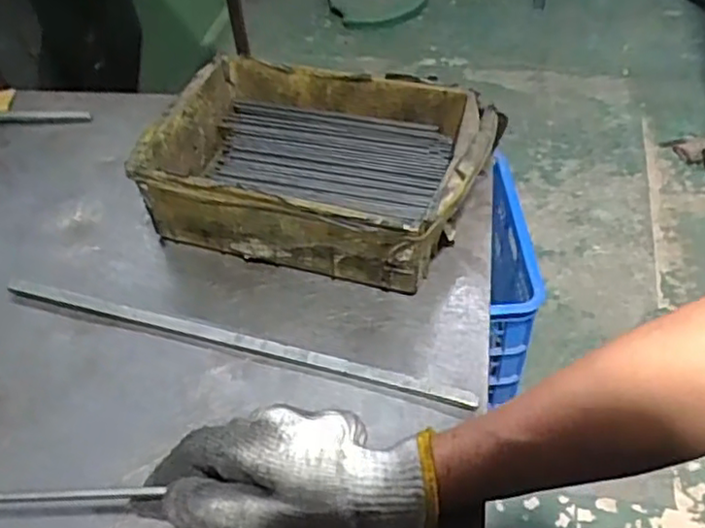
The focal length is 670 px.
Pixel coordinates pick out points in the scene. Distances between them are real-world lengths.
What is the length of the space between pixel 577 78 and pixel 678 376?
1.719 m

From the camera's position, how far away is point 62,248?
55.5 centimetres

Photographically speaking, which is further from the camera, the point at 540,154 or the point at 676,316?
the point at 540,154

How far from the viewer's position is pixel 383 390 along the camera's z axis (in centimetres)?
45.1

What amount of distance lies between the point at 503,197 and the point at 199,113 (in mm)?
721

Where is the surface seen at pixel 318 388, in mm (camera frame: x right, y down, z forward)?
(-23, 85, 457)

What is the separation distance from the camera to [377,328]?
487 millimetres

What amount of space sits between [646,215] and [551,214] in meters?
0.210

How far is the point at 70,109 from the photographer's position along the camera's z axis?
715 millimetres

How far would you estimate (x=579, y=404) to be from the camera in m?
0.353

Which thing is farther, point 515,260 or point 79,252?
point 515,260

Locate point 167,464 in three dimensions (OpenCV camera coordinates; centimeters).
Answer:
(-10.0, 10.9, 36.5)

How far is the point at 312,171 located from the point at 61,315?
0.231 meters

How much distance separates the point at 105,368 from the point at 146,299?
0.062 metres

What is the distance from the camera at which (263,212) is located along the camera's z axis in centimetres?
48.7

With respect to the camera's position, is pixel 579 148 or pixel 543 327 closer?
pixel 543 327

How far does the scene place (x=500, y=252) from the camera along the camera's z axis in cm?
125.1

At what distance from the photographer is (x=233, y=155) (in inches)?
24.04

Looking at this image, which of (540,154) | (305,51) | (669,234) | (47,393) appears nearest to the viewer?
(47,393)

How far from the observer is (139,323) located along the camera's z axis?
493 millimetres

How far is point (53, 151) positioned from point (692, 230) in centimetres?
133.0

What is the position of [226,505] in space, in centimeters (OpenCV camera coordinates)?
(-6.4, 12.3, 34.3)

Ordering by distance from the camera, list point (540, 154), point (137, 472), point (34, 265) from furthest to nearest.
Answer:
point (540, 154) → point (34, 265) → point (137, 472)
